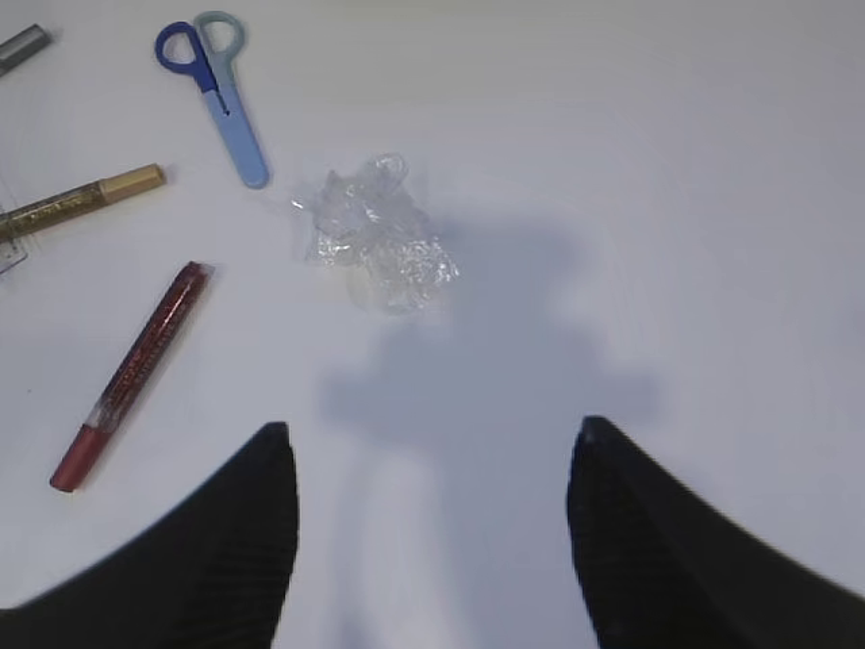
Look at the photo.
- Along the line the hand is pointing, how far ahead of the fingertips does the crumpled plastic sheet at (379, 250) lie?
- ~0.245 m.
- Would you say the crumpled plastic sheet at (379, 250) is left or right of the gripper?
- Left.
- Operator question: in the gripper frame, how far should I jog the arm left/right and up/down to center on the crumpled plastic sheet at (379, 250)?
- Left: 0.023 m, then down: 0.054 m.
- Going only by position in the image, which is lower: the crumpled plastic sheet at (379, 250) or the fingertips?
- The fingertips.
